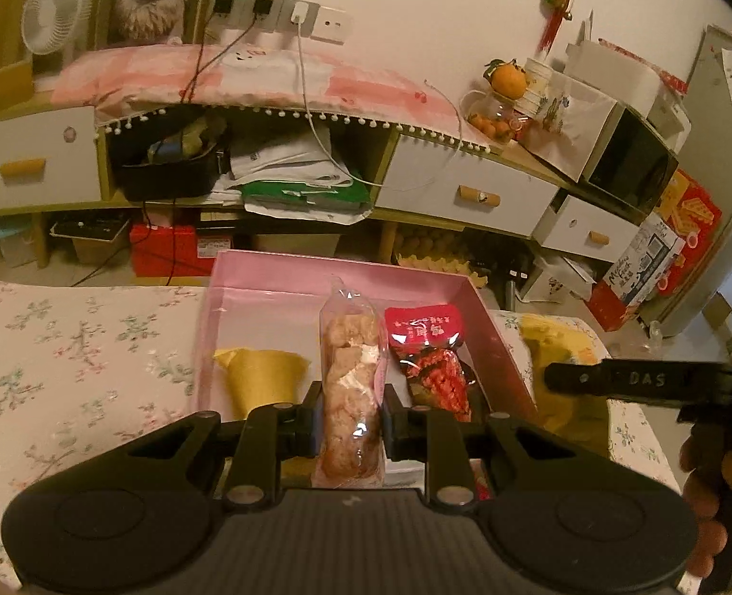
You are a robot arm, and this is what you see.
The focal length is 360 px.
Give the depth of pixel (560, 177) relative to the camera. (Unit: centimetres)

I'd say 80.1 cm.

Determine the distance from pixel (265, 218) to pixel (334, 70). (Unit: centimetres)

approx 32.2 cm

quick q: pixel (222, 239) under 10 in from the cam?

No

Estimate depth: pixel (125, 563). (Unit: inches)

Somewhere near 1.3 in.

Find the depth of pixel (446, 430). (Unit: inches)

Approximately 3.4 in.

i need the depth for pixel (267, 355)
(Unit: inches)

8.9 in.

